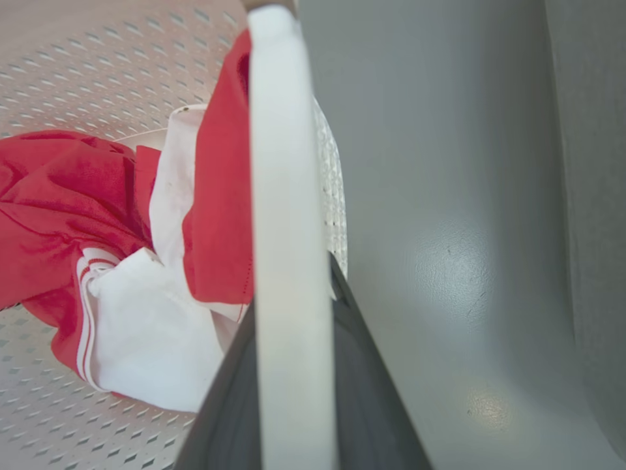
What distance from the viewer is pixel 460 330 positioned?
175mm

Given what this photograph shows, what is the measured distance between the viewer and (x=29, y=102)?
163 mm

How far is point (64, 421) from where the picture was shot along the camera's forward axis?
17.4cm

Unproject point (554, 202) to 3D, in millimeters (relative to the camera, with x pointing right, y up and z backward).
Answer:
(121, 17, -166)

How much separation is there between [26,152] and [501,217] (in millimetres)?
261

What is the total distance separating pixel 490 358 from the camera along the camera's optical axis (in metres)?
0.172

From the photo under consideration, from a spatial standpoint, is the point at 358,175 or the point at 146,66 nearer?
the point at 146,66

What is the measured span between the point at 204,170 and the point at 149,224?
3.07 inches

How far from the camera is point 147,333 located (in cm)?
16.0

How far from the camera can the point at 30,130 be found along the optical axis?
0.181m

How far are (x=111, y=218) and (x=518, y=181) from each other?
0.714 ft

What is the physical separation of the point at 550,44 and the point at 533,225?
0.092 meters

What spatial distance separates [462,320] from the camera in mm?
175

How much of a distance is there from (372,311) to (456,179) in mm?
86

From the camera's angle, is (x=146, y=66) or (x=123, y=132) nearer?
(x=146, y=66)

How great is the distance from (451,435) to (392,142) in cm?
16.4

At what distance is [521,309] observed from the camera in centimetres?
16.7

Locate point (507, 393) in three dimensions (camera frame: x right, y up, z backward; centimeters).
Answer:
(10.1, -8.2, -17.0)

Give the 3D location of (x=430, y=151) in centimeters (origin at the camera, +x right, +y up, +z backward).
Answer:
(6.4, 4.5, -17.9)

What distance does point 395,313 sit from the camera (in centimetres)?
18.3
